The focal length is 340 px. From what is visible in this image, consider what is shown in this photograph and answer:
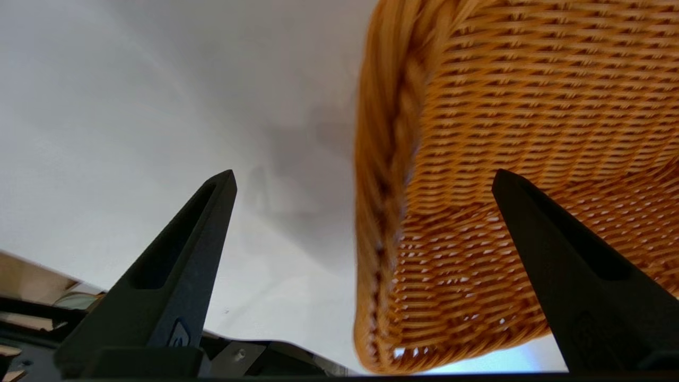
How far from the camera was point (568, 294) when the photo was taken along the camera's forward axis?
0.083m

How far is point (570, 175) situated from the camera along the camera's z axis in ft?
0.800

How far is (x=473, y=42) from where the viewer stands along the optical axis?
0.529 feet

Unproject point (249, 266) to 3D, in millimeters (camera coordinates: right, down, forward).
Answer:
(-62, 46, 222)

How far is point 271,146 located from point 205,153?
31 mm

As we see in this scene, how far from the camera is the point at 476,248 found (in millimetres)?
223

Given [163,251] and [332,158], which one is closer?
[163,251]

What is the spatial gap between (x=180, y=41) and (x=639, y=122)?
278mm

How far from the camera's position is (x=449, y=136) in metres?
0.193

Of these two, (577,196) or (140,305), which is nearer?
(140,305)

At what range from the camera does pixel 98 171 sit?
15.3cm

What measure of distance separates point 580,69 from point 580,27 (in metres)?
0.024

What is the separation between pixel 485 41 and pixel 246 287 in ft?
0.673

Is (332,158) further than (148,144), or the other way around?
(332,158)

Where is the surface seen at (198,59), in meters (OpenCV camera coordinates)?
(-0.058, -0.054, 0.135)

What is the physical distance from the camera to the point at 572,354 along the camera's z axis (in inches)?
3.25

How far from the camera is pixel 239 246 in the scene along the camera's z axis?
208mm
